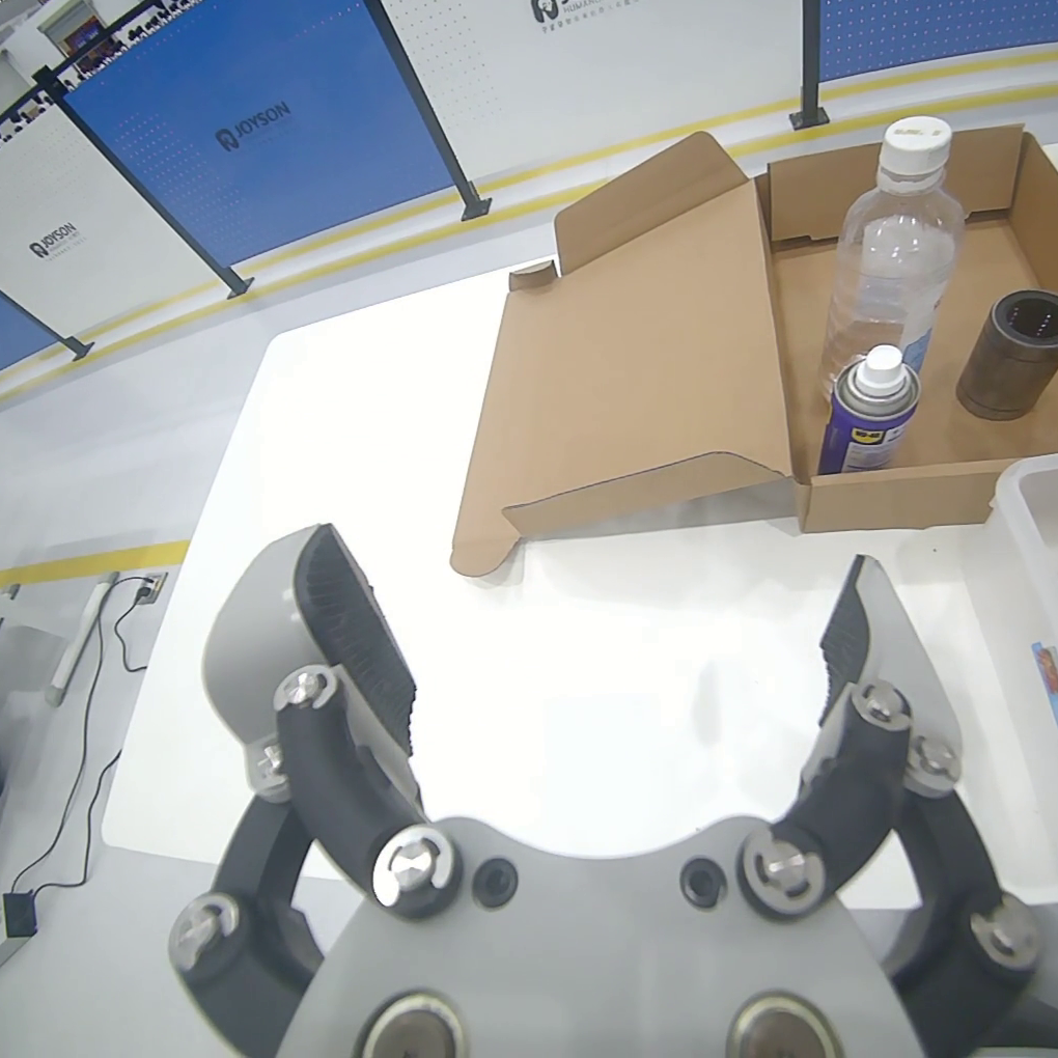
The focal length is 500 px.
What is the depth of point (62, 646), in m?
1.64
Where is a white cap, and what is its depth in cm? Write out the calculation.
Position in the image: (915, 146)
Opposite edges: (882, 141), (949, 150)
Span in the image = sqrt((949 - 882)^2 + (150 - 141)^2) = 68 px
True span: about 3.0 cm
Distance = focal length * true span / span in the image = 500 * 3.0 / 68 = 22.1 cm
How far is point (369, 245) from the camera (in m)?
2.40
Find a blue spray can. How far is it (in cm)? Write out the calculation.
Position in the image: (873, 401)
Opposite edges: (831, 404), (907, 420)
Span in the image = sqrt((907 - 831)^2 + (420 - 404)^2) = 78 px
True span: about 4.0 cm
Distance = focal length * true span / span in the image = 500 * 4.0 / 78 = 25.6 cm
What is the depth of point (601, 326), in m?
0.44
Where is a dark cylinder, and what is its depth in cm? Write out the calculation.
Position in the image: (1030, 329)
Opposite edges: (981, 332), (1052, 377)
Span in the image = sqrt((1052 - 981)^2 + (377 - 332)^2) = 84 px
True span: about 5.2 cm
Distance = focal length * true span / span in the image = 500 * 5.2 / 84 = 31.0 cm
